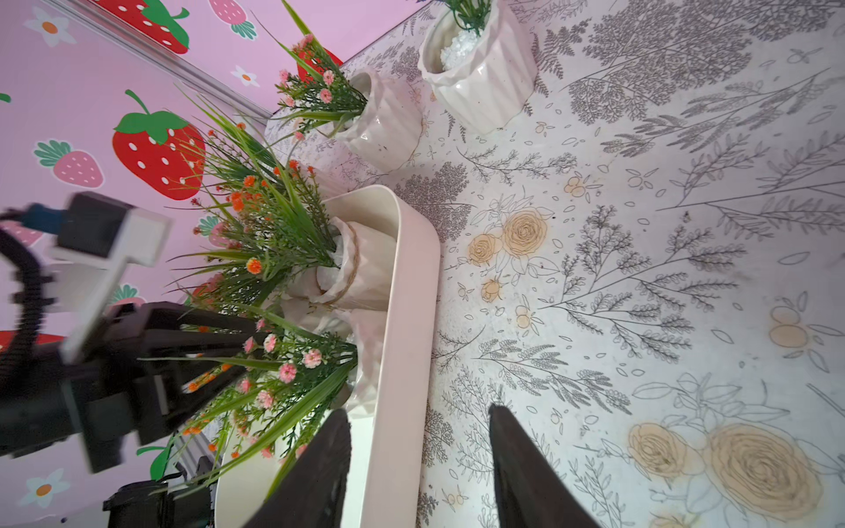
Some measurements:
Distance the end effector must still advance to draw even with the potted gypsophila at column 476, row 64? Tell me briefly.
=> 227 millimeters in the pointing direction.
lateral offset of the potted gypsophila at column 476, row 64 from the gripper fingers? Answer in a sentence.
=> My estimate is 47 millimeters to the right.
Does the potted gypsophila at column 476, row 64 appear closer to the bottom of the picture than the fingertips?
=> No.
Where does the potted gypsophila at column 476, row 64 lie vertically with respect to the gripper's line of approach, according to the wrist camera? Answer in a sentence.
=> Offset is 113 millimeters up.
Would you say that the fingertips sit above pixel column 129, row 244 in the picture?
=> No.
